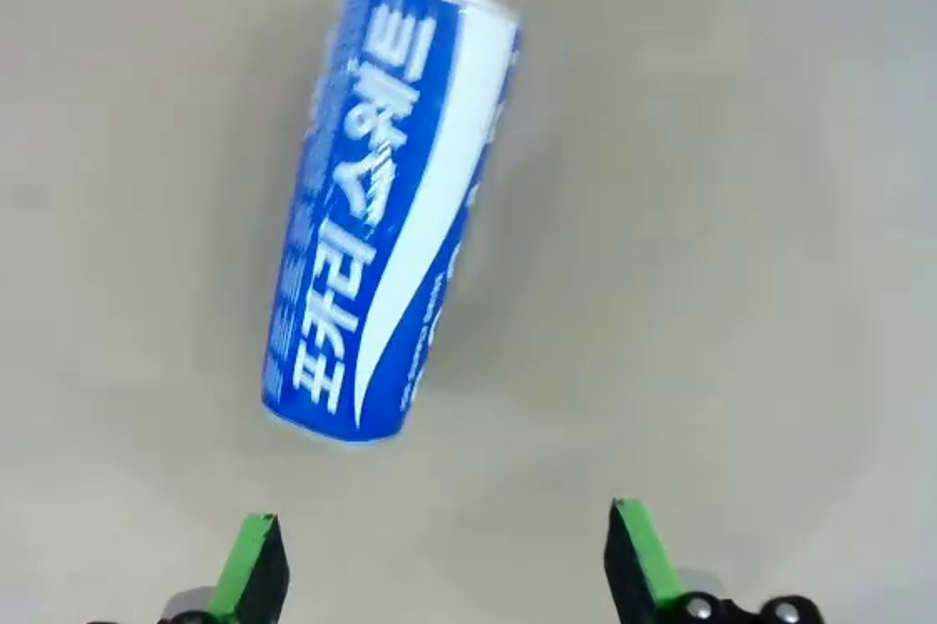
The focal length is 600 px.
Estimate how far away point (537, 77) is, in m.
0.183
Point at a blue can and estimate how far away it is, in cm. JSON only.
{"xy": [422, 54], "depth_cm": 13.8}
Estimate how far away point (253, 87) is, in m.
0.194
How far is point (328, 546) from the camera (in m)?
0.265
